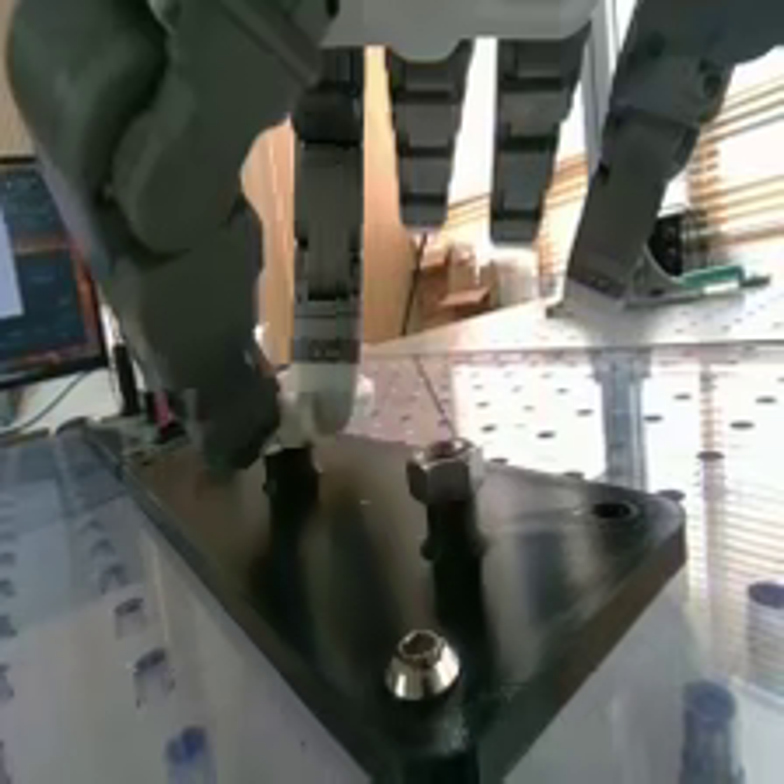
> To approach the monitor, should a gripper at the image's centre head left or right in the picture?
left
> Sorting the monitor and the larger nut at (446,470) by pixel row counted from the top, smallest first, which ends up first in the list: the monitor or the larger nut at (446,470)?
the monitor
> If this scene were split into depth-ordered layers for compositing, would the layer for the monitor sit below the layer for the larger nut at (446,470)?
yes
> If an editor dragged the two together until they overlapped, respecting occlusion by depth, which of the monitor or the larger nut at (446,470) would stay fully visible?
the larger nut
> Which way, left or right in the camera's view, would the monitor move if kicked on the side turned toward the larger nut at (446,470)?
left
